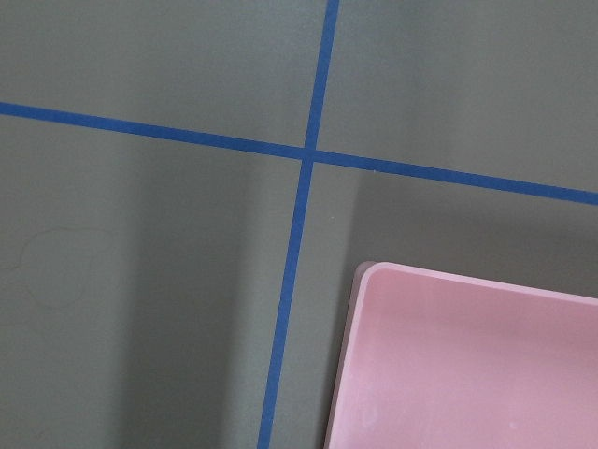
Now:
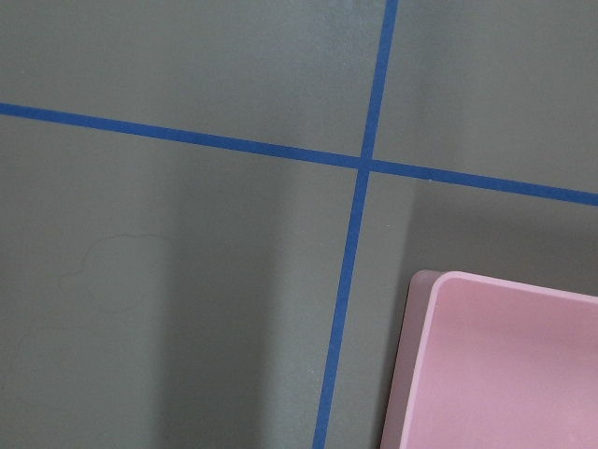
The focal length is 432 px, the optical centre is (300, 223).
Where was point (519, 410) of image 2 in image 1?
[462, 399]
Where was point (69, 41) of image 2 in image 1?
[3, 27]
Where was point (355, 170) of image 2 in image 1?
[299, 161]
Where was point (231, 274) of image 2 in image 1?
[174, 267]
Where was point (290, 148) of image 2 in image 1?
[232, 138]
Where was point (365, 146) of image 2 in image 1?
[309, 136]
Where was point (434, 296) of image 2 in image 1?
[363, 287]
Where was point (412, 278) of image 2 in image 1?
[356, 269]
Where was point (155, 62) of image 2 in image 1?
[93, 49]
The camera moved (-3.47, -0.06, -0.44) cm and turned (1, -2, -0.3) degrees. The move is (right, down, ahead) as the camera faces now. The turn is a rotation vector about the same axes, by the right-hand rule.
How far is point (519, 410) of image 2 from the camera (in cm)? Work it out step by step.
Same point in image 1: (462, 399)
Lens distortion: small
Corrected for the turn = (462, 399) rotated by (-1, 2, 0.3) degrees = (480, 411)
Parallax in x = 480 − 519 = -39 px
Pixels from centre = 480 − 300 = 180 px
Depth = (focal length × move right − pixels from centre × move ahead) / parallax = (432 × (-3.47) − 180 × (-0.44)) / (-39) = (-1499.04 − (-79.2)) / (-39) = -1419.84 / (-39) = 36.4 cm
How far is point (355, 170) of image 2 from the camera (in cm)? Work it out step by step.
Same point in image 1: (299, 161)
Lens distortion: small
Corrected for the turn = (299, 161) rotated by (-1, 2, 0.3) degrees = (314, 169)
Parallax in x = 314 − 355 = -41 px
Pixels from centre = 314 − 300 = 14 px
Depth = (focal length × move right − pixels from centre × move ahead) / parallax = (432 × (-3.47) − 14 × (-0.44)) / (-41) = (-1499.04 − (-6.16)) / (-41) = -1492.88 / (-41) = 36.4 cm
